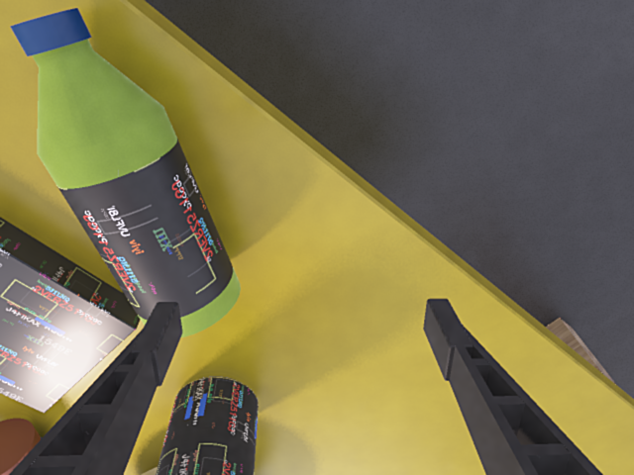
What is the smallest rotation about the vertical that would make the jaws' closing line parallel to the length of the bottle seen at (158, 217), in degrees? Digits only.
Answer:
76
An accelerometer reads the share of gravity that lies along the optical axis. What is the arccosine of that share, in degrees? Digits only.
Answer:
32
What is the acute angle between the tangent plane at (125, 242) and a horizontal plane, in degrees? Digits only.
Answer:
4
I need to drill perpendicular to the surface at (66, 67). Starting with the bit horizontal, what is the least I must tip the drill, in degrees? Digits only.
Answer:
55
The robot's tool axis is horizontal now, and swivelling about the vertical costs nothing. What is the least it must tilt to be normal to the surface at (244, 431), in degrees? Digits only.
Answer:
0
